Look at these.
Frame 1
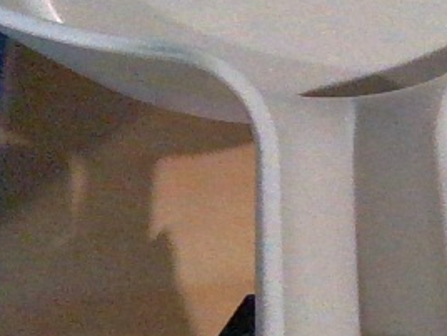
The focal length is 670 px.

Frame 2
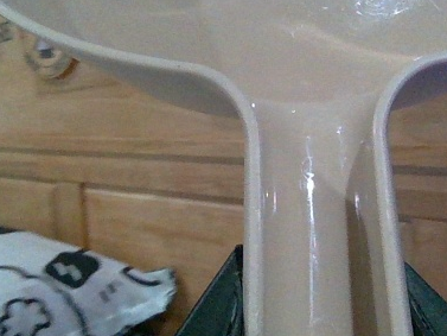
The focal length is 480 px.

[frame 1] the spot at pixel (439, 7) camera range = 0.165 meters
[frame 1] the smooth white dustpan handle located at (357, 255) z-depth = 0.101 meters
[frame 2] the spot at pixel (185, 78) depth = 0.104 meters
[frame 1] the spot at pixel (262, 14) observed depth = 0.173 meters
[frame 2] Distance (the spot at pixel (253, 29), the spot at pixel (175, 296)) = 0.597 meters
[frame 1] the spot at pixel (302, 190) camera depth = 0.104 meters
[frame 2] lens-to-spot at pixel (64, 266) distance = 0.657 meters
